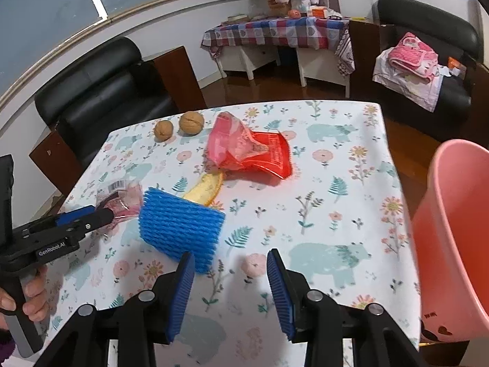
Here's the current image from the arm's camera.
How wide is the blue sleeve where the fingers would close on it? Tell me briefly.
Around 55 mm, I'd say.

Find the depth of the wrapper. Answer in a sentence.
It's 220 mm away.

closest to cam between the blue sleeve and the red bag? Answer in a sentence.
That would be the blue sleeve.

